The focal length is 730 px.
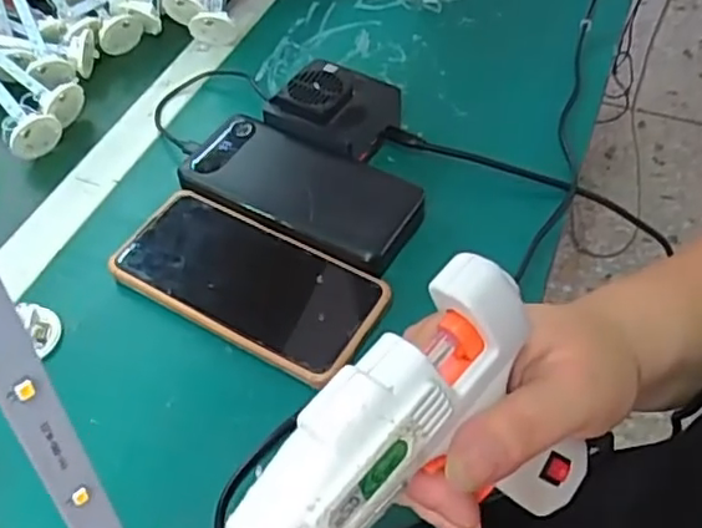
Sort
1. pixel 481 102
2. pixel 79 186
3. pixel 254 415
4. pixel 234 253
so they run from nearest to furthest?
pixel 254 415 < pixel 234 253 < pixel 79 186 < pixel 481 102

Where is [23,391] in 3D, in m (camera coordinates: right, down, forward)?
(-0.059, 0.023, 0.132)

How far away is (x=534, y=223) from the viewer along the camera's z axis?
20.19 inches

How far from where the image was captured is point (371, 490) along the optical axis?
0.207 metres

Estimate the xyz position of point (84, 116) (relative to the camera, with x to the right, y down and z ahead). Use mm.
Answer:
(-209, -115, 572)

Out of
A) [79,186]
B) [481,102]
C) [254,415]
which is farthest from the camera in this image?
[481,102]

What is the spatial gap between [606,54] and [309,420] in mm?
492

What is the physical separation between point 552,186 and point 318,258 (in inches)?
6.72

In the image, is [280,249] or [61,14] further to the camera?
[61,14]

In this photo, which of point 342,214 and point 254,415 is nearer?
point 254,415

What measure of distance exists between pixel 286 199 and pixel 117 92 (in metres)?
0.216

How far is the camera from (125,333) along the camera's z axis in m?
0.434

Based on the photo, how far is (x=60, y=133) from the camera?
1.756 feet

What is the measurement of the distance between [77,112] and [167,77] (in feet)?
0.256

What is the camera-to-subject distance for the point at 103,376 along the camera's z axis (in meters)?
0.412

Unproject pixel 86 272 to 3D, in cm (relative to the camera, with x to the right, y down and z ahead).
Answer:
(-16.8, 0.5, 46.5)

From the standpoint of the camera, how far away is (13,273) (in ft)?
1.507

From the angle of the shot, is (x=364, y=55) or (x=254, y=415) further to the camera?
(x=364, y=55)

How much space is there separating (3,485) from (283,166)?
25.0cm

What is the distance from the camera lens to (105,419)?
399mm

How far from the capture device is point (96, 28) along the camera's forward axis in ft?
1.935

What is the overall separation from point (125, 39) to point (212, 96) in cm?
10.5

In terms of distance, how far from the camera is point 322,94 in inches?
19.54
